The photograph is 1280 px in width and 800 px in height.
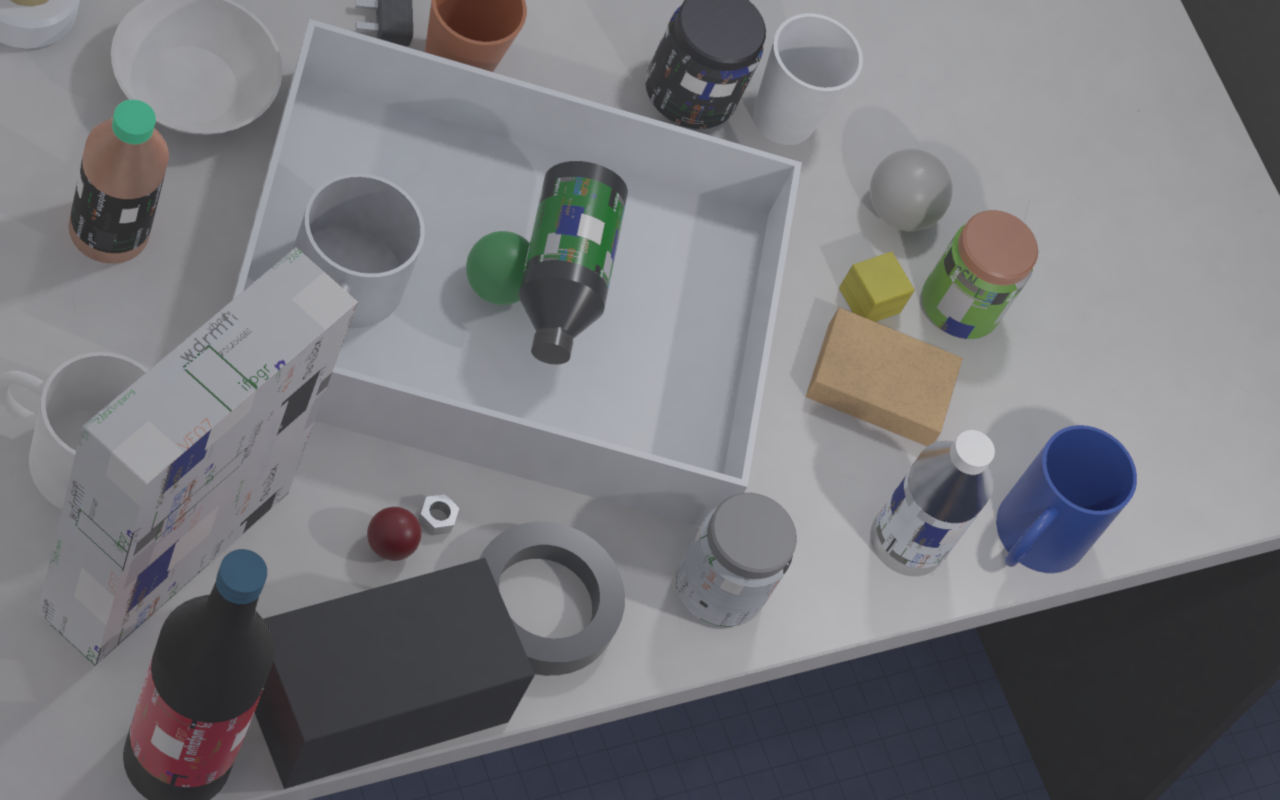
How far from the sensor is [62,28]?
2.582m

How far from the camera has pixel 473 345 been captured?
255.7cm

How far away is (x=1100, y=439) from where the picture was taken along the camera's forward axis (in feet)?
8.373

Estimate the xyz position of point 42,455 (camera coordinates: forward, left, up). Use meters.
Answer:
(2.370, 0.423, -0.039)

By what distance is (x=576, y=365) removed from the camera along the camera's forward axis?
2572 mm

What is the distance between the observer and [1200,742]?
3.132 meters

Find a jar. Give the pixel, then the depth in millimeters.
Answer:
(736, 559), 2417 millimeters

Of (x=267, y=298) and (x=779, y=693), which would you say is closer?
(x=267, y=298)

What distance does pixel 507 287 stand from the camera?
2.540 m

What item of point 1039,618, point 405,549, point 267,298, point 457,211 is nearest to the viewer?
point 267,298

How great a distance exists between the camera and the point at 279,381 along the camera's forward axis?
2.204 m

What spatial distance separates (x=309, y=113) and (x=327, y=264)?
196mm

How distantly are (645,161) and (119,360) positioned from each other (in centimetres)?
49.1

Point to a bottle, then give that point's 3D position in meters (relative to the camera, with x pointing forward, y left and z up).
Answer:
(571,255), at (2.496, 0.051, 0.108)

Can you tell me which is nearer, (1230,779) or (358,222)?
(358,222)

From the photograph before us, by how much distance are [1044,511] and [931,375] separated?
0.166 meters

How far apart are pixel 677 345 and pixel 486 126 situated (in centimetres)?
23.5

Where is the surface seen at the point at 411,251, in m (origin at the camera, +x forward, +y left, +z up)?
(2.534, 0.173, 0.113)

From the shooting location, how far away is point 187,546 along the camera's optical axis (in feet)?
7.618
